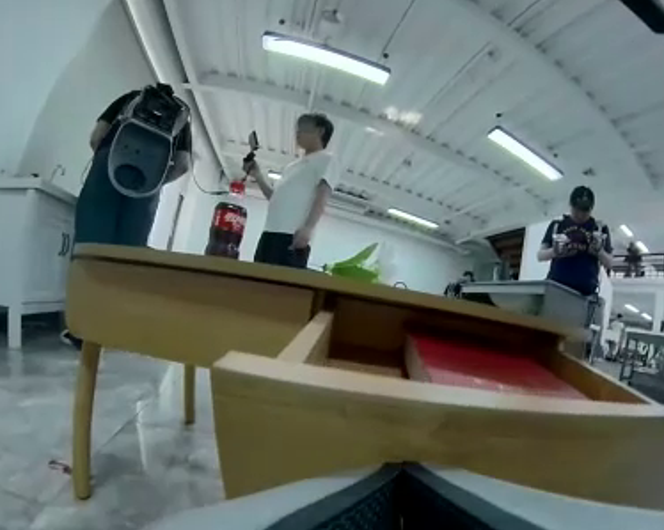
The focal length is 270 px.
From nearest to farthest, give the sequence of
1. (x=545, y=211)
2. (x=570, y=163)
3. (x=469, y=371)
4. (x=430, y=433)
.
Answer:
(x=430, y=433) < (x=469, y=371) < (x=570, y=163) < (x=545, y=211)

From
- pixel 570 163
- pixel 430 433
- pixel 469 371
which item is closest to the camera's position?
pixel 430 433

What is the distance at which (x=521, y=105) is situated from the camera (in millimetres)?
2415

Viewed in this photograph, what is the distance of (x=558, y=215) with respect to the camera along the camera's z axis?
3677 mm

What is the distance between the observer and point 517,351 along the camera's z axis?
31.8 centimetres

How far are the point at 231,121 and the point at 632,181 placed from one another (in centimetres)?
598.4

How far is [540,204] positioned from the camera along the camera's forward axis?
4.038m

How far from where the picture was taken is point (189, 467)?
20.55 inches

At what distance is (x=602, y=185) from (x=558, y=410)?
188.55 inches

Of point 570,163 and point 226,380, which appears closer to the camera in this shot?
point 226,380

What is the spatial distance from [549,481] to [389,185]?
5748 mm

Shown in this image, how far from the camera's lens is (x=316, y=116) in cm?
187.1

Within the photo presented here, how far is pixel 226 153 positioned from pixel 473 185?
4451 mm

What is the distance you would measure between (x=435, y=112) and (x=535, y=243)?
299.8 centimetres

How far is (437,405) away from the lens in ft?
0.283

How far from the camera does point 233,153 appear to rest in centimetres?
504.5

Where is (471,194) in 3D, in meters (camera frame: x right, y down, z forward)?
(2.575, -1.484, 4.771)

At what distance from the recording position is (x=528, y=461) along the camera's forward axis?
80mm

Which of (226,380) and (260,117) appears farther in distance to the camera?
(260,117)

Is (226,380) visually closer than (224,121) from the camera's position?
Yes

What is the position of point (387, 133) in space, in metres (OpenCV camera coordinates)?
(0.676, -1.804, 3.576)

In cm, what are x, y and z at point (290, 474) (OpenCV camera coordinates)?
(-2.4, 8.9, 9.7)

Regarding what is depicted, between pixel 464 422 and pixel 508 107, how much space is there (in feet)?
11.839
